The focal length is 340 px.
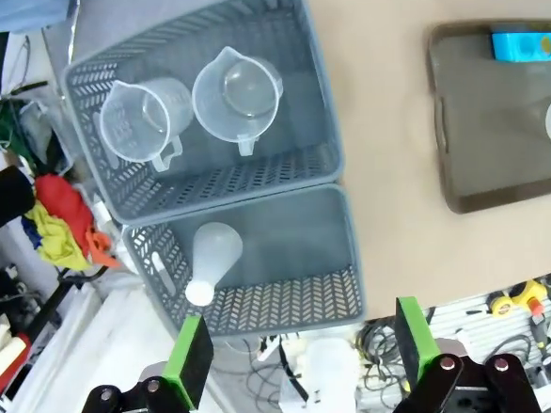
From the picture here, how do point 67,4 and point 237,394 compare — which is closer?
point 67,4

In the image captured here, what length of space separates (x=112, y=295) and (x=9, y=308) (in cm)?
85.4

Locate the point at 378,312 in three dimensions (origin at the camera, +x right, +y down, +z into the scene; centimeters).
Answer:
(20.2, 20.6, 62.5)

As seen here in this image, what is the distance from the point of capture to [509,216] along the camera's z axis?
1.668ft

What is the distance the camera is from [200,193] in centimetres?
44.0

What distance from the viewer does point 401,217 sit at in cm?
53.0

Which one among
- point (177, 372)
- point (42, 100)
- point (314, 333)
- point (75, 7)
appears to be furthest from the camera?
point (42, 100)

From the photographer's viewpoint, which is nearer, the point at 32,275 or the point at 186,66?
the point at 186,66

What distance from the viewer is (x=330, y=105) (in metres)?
0.343

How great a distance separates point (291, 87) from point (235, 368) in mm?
2029

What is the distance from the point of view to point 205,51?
0.436m

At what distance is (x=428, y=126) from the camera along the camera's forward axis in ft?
1.509

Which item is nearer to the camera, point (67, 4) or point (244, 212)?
point (244, 212)

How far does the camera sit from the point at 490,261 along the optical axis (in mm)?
551

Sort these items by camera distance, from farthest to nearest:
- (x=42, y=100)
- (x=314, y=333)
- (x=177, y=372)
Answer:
1. (x=42, y=100)
2. (x=314, y=333)
3. (x=177, y=372)

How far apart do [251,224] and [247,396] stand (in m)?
2.114

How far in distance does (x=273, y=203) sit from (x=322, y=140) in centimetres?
12.6

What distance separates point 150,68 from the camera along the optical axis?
45.1 centimetres

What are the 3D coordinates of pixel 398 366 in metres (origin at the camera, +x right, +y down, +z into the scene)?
(0.348, 0.446, 0.846)

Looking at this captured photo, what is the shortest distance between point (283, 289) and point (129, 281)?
1517 millimetres

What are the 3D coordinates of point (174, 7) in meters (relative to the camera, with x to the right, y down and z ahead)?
(-0.413, -0.827, 1.209)

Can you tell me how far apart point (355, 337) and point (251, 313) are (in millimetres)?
397

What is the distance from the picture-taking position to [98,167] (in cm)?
39.9
